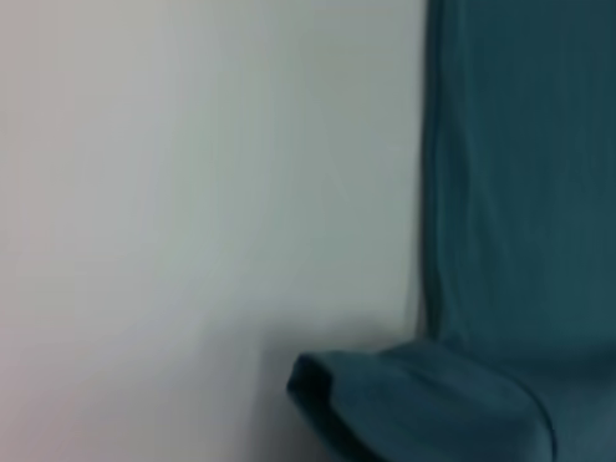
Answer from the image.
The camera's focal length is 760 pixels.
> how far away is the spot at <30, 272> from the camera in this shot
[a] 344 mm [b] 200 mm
[b] 200 mm
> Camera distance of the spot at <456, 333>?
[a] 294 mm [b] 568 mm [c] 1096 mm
[a] 294 mm
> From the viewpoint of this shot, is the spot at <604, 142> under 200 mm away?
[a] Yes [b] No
[b] No
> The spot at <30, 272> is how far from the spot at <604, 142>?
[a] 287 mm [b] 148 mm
[a] 287 mm
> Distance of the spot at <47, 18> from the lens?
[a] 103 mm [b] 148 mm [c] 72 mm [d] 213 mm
[d] 213 mm
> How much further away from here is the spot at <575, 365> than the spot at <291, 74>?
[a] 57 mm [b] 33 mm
[a] 57 mm
